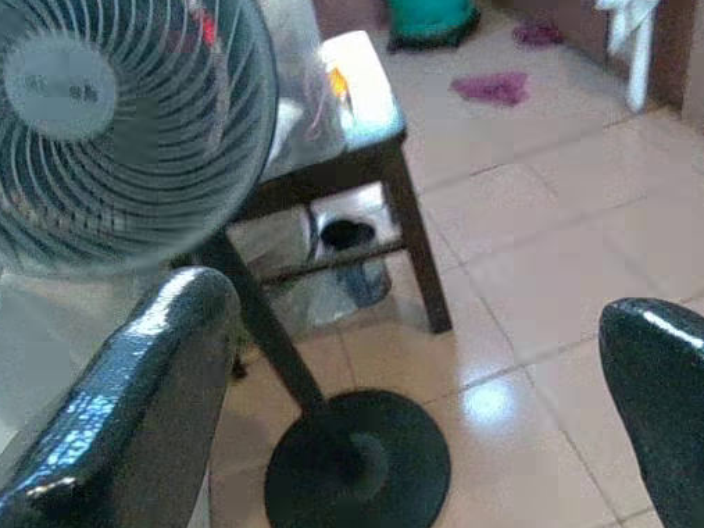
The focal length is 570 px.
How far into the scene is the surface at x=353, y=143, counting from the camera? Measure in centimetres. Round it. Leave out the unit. 74
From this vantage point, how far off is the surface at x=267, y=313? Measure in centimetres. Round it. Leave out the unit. 62
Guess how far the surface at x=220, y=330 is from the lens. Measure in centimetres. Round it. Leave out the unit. 9
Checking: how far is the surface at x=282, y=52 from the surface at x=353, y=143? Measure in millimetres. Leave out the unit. 152
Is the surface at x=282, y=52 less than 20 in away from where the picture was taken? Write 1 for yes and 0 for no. 0
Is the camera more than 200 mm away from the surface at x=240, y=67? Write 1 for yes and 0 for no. 1
